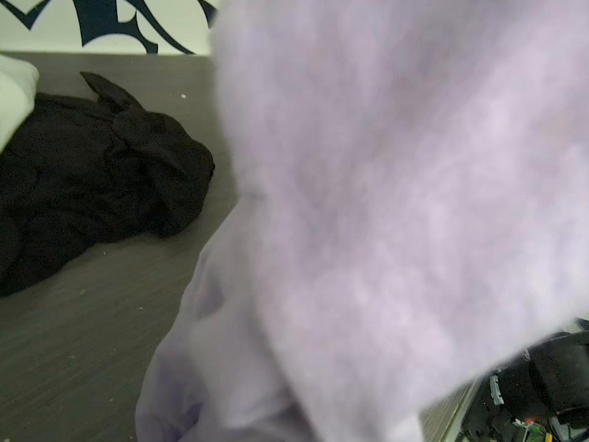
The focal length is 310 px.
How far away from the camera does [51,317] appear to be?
0.292m

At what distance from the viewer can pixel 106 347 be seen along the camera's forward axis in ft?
0.959

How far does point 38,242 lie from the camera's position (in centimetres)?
29.6

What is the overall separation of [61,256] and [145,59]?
38.9cm

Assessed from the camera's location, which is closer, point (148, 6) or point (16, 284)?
point (16, 284)

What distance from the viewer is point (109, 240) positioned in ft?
1.130

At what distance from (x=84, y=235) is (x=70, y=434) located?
16.4 cm

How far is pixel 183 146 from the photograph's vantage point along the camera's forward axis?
395 mm

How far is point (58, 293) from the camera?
1.000ft

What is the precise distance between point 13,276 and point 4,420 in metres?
0.103

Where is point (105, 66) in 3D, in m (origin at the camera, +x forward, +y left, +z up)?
(0.511, 0.299, 0.230)

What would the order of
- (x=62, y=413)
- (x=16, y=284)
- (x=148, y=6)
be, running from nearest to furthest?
1. (x=62, y=413)
2. (x=16, y=284)
3. (x=148, y=6)

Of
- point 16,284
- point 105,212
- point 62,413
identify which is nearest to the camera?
point 62,413

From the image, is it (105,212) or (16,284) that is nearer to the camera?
(16,284)

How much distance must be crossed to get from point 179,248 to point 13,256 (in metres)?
0.140

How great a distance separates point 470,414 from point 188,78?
2.035ft

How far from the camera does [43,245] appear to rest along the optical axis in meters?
0.298

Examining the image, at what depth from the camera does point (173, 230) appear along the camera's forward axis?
0.365 metres

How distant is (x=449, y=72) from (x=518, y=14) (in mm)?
10

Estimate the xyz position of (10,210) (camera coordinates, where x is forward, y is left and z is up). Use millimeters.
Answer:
(288, 248, 9)

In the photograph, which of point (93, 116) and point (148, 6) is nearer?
point (93, 116)

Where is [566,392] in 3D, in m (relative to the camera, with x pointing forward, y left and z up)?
(0.304, -0.292, -0.173)

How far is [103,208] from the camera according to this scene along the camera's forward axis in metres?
0.336
